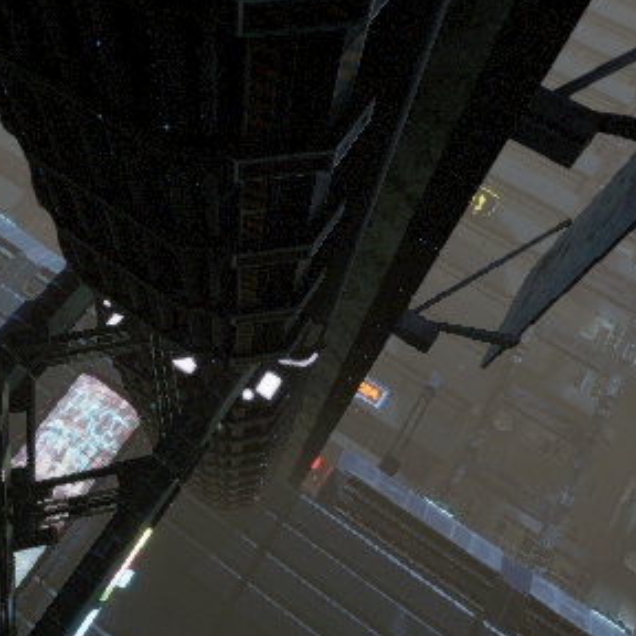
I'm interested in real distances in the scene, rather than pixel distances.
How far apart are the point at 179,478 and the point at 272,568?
12.8 metres

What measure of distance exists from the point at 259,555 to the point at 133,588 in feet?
12.0

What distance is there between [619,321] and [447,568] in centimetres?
2253

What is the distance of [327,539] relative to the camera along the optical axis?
2169 cm

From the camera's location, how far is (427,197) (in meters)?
6.76

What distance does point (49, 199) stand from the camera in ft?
23.4

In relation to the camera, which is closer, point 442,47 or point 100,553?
point 442,47

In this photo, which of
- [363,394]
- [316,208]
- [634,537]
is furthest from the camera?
[634,537]

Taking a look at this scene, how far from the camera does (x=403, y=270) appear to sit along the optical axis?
8188 mm

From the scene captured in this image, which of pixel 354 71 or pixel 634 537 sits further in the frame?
pixel 634 537

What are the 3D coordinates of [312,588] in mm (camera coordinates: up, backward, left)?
(-7418, -21179, 283)

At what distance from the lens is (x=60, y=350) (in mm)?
10014

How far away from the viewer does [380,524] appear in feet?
73.7

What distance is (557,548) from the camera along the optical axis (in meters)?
35.4

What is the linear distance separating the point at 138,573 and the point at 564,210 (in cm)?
2828

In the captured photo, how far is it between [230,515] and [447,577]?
21.7 ft

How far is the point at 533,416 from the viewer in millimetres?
35188

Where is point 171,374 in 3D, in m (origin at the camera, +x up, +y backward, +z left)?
(-0.68, -9.10, 1.91)

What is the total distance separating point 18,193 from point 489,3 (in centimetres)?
3726

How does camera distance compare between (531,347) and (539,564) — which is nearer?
(539,564)

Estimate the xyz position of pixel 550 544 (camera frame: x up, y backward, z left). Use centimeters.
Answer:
(-951, -3344, -991)

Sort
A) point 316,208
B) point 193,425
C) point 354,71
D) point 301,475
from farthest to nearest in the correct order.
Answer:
point 301,475 → point 193,425 → point 316,208 → point 354,71

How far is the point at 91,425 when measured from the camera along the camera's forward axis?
22.0 meters
